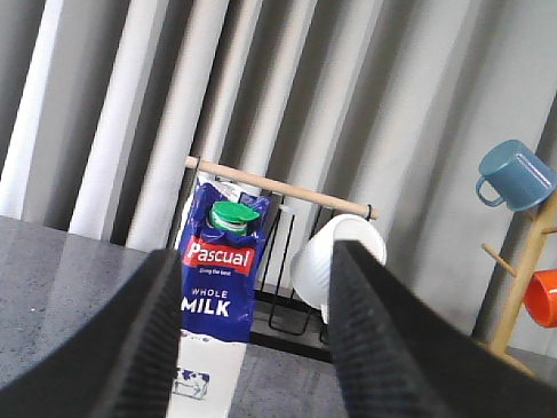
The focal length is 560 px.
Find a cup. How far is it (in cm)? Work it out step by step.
Location: (523, 181)
Endpoints: (484, 157), (539, 203)
Size in the image = √((539 − 484)² + (203 − 157)²) = 72 px
Physical size ≈ 9.2 cm
Distance = focal length × physical size / size in the image = 560 × 9.2 / 72 = 71.6 cm
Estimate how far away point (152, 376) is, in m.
0.090
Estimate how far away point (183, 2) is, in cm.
80.7
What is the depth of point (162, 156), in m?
0.811
